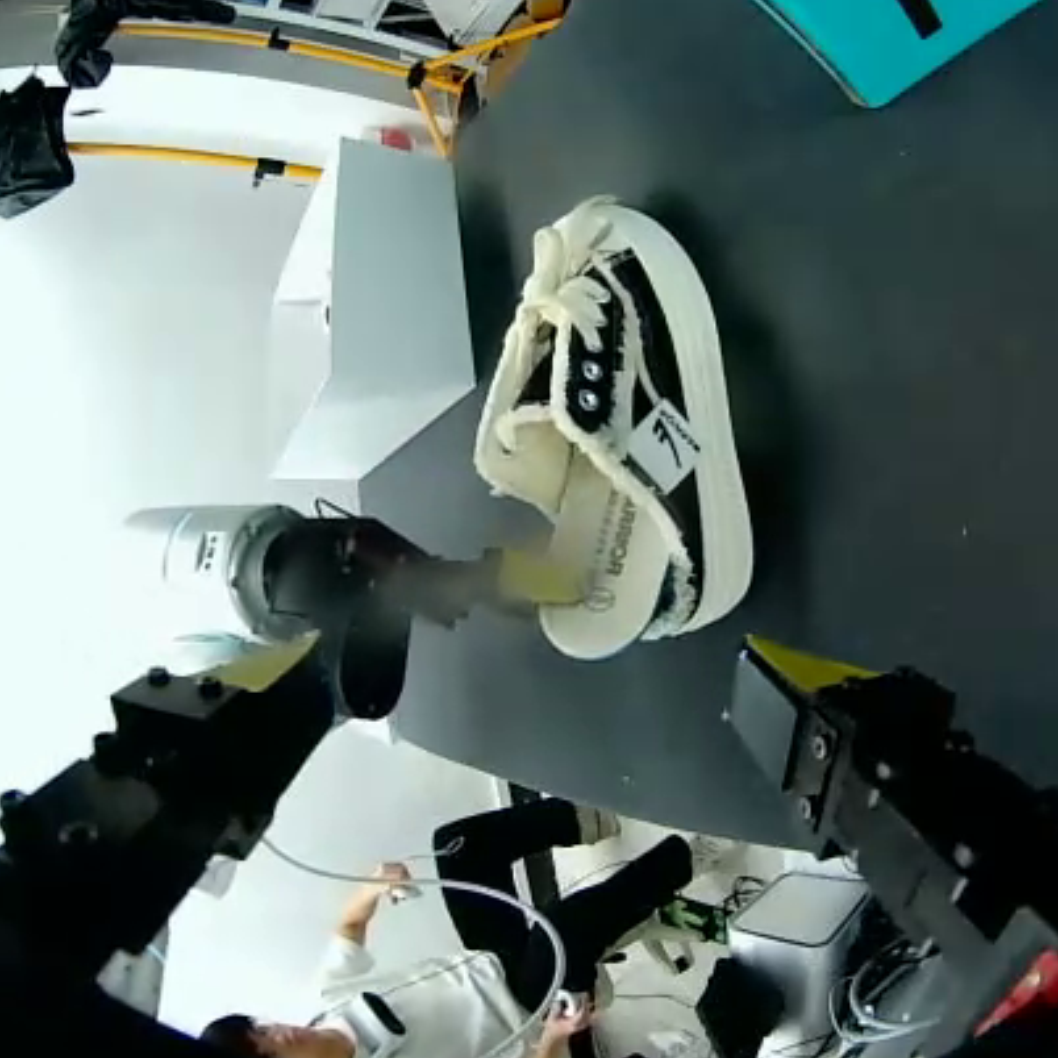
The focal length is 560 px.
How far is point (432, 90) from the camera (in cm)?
198.5
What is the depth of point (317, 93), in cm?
172.7
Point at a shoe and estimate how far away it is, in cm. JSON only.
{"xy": [617, 448], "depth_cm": 24.2}
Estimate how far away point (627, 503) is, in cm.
28.4
